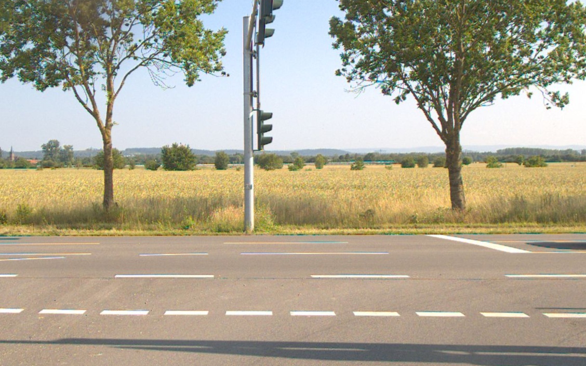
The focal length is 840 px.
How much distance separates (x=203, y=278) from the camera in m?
12.5

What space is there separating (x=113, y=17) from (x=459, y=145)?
572 inches

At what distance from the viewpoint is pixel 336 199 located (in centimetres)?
3990

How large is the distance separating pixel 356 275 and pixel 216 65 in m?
23.0

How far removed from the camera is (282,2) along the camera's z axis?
19.0 meters

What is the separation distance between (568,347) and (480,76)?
86.8 feet

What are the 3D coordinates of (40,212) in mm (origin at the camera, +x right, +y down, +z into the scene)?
(-9892, 1096, 32315)

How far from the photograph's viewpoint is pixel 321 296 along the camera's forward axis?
34.4ft

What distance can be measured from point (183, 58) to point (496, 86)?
14495 millimetres

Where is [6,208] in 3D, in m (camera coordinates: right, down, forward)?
(-11.22, 0.98, 32.23)

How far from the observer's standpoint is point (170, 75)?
1268 inches

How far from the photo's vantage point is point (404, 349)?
7.32 m

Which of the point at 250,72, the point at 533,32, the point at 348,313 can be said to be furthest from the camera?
the point at 533,32

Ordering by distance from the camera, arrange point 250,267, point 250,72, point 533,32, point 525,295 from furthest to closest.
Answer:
point 533,32 > point 250,72 > point 250,267 > point 525,295

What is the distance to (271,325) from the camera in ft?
27.7

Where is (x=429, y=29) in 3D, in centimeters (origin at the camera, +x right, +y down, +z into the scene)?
(537, -576, 3337)

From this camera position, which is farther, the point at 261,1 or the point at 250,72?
the point at 250,72

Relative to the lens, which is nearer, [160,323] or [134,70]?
[160,323]

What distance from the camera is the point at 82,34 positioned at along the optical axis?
3544 centimetres

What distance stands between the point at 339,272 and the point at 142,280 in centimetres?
322

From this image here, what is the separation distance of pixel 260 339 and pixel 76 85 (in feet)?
92.2

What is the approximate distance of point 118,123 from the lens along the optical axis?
33075 millimetres
